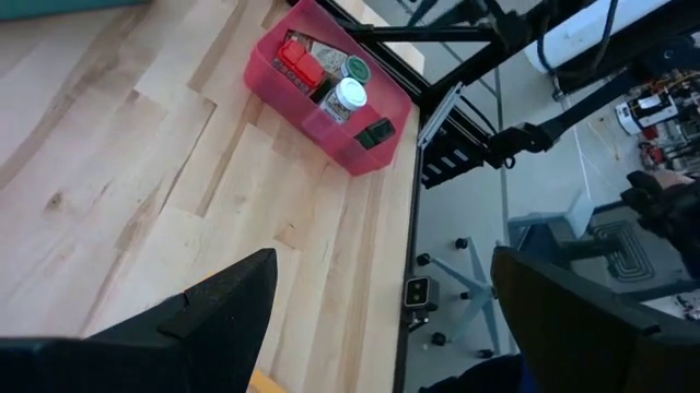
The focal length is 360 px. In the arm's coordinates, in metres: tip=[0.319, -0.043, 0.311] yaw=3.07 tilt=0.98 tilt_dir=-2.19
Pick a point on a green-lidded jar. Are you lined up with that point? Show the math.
Green-lidded jar: at (353, 69)
Going straight down, the gripper lands at: (162, 332)
Gap right in the image ≈ 0.158 m
Gap up in the image ≈ 0.355 m
Image right, in the arm's axes = (cos(yaw), sin(yaw)) = (cos(3.07), sin(3.07)) = (-0.997, 0.072)
Image up, in the arm's axes = (-sin(yaw), cos(yaw)) = (-0.072, -0.997)
Move = gap right × image right + gap up × image up = 0.158 × (-0.997, 0.072) + 0.355 × (-0.072, -0.997) = (-0.183, -0.343) m
Target = tip + move = (0.319, -0.043) + (-0.183, -0.343) = (0.136, -0.386) m
Distance to move = √((-0.183)² + (-0.343)²) = 0.389 m
Lined up (within 0.02 m)? 0.389 ≥ 0.02, so no
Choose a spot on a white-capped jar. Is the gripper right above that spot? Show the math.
White-capped jar: at (346, 97)
Going straight down, the gripper lands at: (162, 332)
Gap right in the image ≈ 0.144 m
Gap up in the image ≈ 0.295 m
Image right, in the arm's axes = (cos(yaw), sin(yaw)) = (cos(3.07), sin(3.07)) = (-0.997, 0.072)
Image up, in the arm's axes = (-sin(yaw), cos(yaw)) = (-0.072, -0.997)
Move = gap right × image right + gap up × image up = 0.144 × (-0.997, 0.072) + 0.295 × (-0.072, -0.997) = (-0.165, -0.284) m
Target = tip + move = (0.319, -0.043) + (-0.165, -0.284) = (0.154, -0.327) m
Distance to move = √((-0.165)² + (-0.284)²) = 0.328 m
Lined up (within 0.02 m)? 0.328 ≥ 0.02, so no
